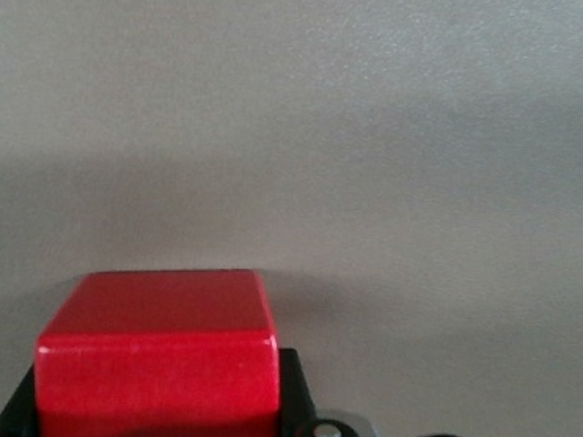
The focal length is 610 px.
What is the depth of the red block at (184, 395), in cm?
12.4
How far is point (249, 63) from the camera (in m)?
0.164
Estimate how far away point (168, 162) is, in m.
0.166
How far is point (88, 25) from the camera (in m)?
0.164
